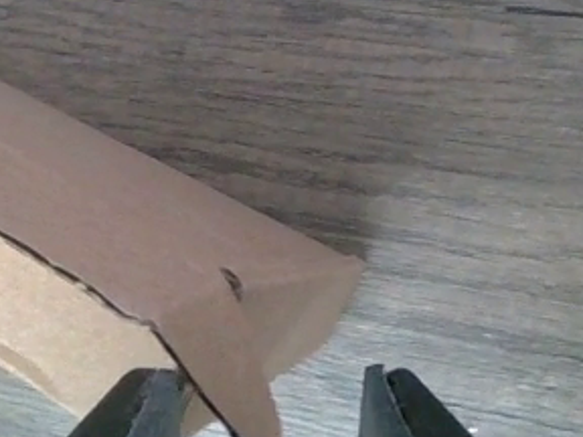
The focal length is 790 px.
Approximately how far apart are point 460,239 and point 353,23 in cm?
7.8

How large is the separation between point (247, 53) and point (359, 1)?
0.04 meters

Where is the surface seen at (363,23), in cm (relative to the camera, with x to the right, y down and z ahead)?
(2.4, -6.4, 25.6)

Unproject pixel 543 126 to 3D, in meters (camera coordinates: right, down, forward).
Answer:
(0.077, -0.028, 0.243)

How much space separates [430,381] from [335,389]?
29mm

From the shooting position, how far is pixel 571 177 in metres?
0.24

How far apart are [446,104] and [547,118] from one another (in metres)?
0.03

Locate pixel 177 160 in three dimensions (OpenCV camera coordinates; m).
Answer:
(-0.039, -0.020, 0.265)

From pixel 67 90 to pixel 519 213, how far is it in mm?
158

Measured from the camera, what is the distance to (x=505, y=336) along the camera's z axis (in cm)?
24.2

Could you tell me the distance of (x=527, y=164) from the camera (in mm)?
243

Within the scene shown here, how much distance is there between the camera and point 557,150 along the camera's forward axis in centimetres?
24.2

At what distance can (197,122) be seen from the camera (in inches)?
10.43

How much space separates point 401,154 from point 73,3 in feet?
0.43

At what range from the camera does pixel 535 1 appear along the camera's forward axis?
0.24 meters

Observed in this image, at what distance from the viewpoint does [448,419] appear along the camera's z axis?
8.2 centimetres

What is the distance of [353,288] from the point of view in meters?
0.25

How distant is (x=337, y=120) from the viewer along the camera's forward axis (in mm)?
256
